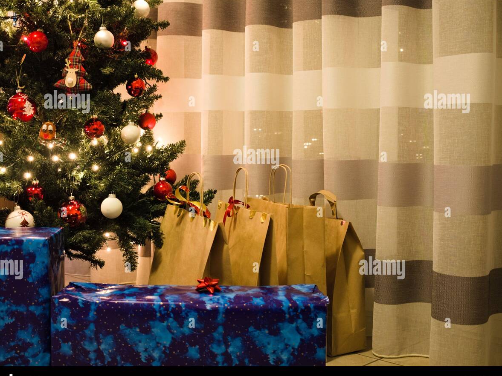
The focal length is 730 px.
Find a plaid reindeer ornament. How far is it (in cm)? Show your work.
Location: (74, 75)
Opposite edges: (73, 92), (75, 47)
Apparent size = sqrt((75 - 73)^2 + (92 - 47)^2) = 45 px
Real size: about 10.5 cm
Depth = focal length * real size / apparent size = 730 * 10.5 / 45 = 170.3 cm
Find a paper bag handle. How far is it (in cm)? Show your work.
Location: (201, 191)
Opposite edges: (193, 172), (203, 217)
Apparent size = sqrt((203 - 193)^2 + (217 - 172)^2) = 46 px
Real size: about 11.0 cm
Depth = focal length * real size / apparent size = 730 * 11.0 / 46 = 174.6 cm
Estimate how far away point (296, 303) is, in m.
1.414
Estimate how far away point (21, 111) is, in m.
1.656
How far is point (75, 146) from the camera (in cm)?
175.3
